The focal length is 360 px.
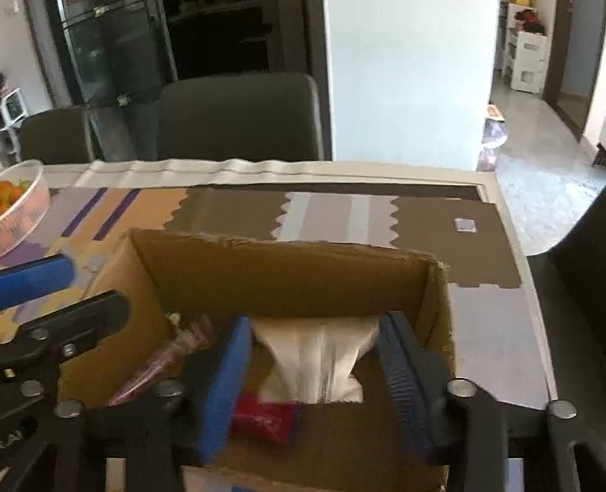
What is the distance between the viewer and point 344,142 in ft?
4.440

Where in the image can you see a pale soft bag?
[315, 358]

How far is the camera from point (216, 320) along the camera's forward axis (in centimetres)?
31.3

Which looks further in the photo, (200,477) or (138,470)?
(200,477)

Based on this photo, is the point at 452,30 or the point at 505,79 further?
the point at 505,79

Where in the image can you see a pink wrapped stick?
(163,365)

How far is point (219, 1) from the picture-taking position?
277.6 cm

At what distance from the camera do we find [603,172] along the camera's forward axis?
66.80 inches

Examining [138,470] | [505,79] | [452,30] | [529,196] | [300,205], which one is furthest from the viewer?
[505,79]

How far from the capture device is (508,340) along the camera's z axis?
0.311 m

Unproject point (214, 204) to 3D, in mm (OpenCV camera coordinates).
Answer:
(-134, -61, 522)

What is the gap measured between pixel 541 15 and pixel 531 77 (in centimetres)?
65.4

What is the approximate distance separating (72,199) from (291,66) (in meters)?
1.103

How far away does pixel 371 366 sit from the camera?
0.306 meters

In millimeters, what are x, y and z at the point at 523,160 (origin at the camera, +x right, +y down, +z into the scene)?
(1356, -513, 1838)

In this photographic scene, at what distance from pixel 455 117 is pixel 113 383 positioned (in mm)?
1318

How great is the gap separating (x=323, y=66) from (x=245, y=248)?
3.686ft

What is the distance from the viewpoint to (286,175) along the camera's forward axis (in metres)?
0.560

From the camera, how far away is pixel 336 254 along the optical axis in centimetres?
22.5
